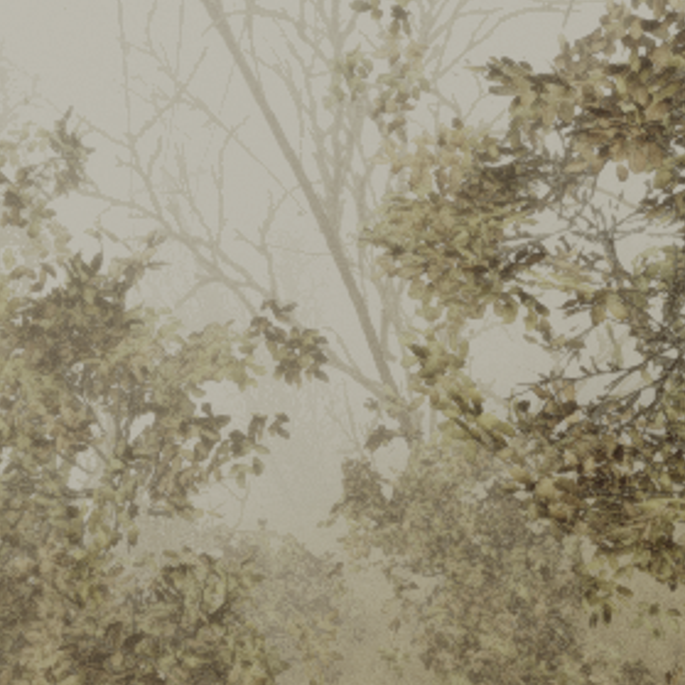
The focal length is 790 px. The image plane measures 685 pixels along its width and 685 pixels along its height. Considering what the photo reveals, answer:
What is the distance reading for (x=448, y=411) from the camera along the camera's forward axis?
3673mm

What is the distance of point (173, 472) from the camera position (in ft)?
16.8

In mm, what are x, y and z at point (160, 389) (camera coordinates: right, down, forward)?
(-1350, 337, 5577)

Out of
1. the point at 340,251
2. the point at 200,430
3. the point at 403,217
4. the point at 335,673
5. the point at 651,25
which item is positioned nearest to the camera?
the point at 651,25

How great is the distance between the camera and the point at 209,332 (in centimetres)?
574

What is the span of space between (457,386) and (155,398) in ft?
8.26

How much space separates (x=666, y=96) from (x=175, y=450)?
3.46 metres

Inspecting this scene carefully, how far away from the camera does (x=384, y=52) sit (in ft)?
14.0

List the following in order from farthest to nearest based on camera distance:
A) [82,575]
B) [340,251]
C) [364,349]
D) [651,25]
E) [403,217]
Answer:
1. [364,349]
2. [340,251]
3. [82,575]
4. [403,217]
5. [651,25]

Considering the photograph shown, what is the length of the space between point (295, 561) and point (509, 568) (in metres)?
3.82

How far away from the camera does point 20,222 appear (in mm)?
4350

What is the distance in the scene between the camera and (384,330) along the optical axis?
8.83 m

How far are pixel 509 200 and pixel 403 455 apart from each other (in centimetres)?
2501

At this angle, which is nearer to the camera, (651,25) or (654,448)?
(651,25)

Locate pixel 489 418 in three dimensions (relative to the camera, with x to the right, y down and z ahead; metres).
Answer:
(0.59, 0.32, 3.60)

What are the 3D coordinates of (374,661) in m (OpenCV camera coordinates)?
(0.28, 3.86, 9.95)

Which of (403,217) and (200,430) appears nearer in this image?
(403,217)

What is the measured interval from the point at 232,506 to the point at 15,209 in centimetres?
2350

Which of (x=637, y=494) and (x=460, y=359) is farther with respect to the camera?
(x=637, y=494)

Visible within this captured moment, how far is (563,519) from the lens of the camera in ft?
11.8

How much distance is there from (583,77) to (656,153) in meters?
1.69
